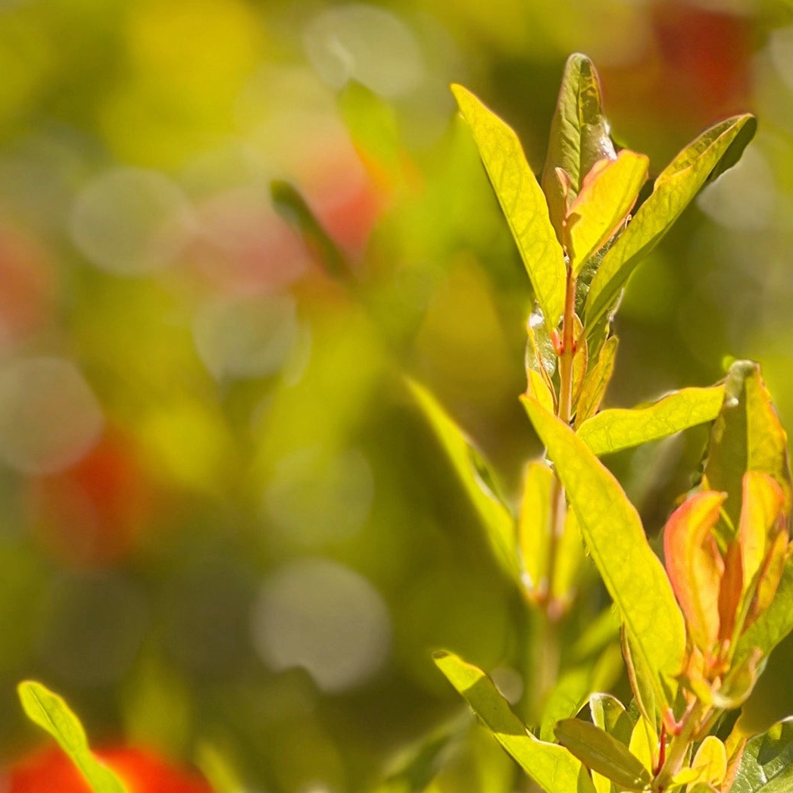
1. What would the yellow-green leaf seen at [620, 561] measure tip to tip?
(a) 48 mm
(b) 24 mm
(a)
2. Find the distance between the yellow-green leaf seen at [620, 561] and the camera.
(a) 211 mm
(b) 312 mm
(b)
